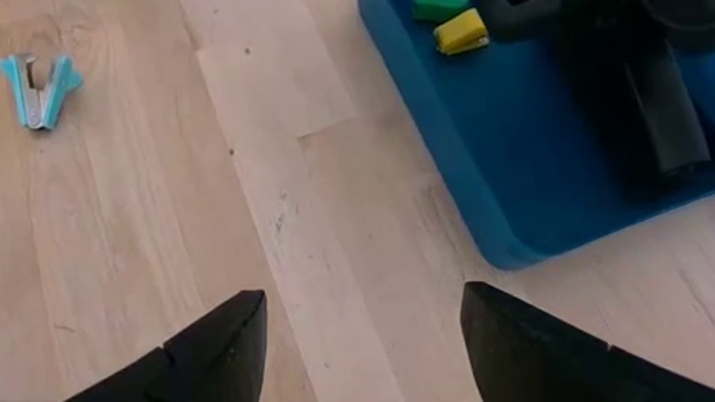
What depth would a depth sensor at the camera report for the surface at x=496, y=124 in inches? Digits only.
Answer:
14
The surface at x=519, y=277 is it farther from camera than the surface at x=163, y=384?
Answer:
yep
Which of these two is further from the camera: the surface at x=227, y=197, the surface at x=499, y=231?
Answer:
surface at x=227, y=197
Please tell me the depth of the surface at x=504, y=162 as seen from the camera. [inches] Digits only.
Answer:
14
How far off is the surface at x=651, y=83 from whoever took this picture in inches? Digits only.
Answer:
12
